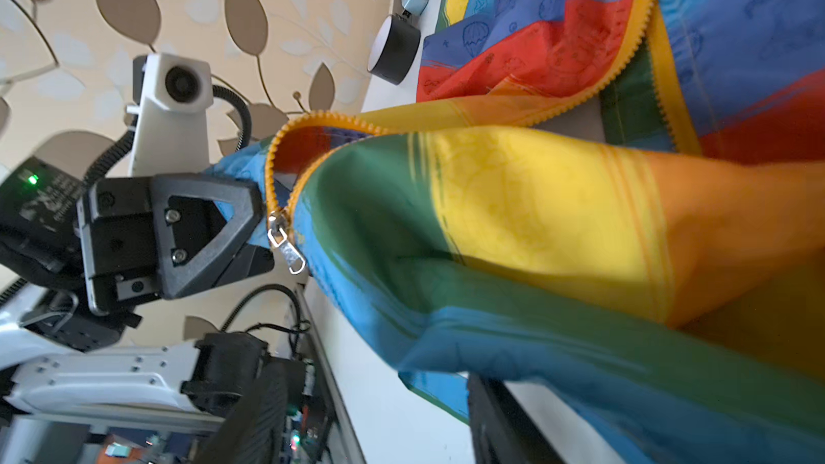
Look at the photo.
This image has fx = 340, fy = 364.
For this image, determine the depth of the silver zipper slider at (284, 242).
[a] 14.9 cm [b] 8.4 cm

[a] 14.9 cm

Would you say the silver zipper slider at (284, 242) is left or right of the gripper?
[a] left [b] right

[a] left

